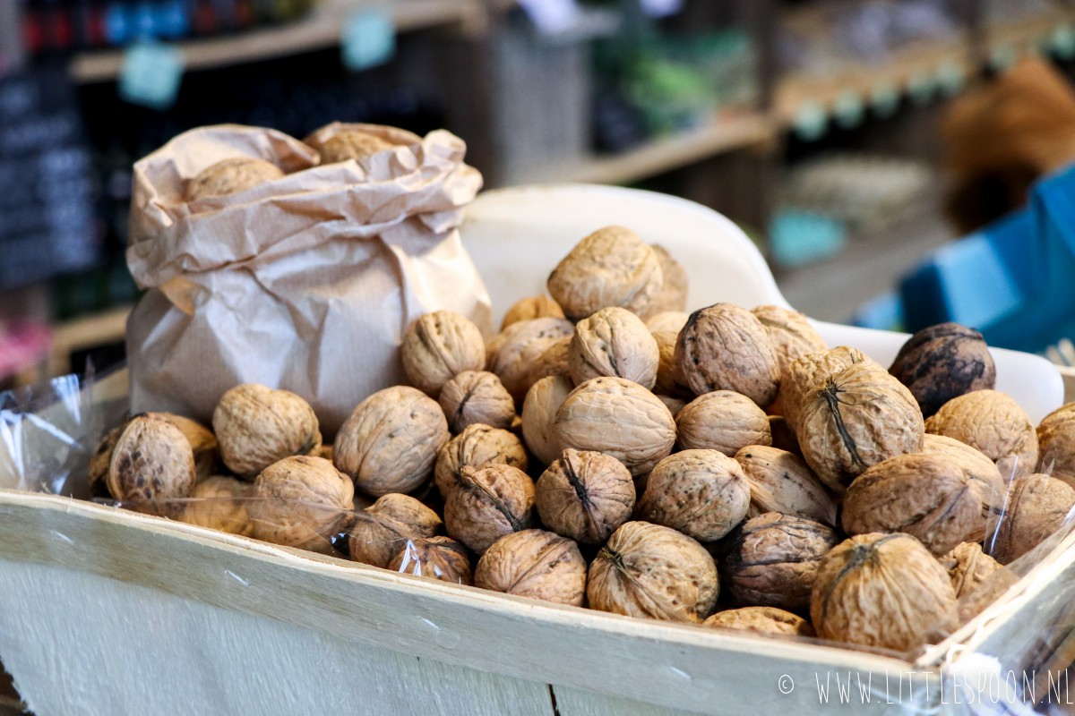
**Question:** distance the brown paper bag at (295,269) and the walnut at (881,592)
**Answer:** about 9.2 inches

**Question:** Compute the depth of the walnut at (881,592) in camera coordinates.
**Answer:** about 15.0 inches

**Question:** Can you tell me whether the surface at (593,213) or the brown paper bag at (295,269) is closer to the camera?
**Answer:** the brown paper bag at (295,269)

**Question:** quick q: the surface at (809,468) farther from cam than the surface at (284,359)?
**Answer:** no

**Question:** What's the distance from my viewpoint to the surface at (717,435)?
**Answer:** about 17.7 inches

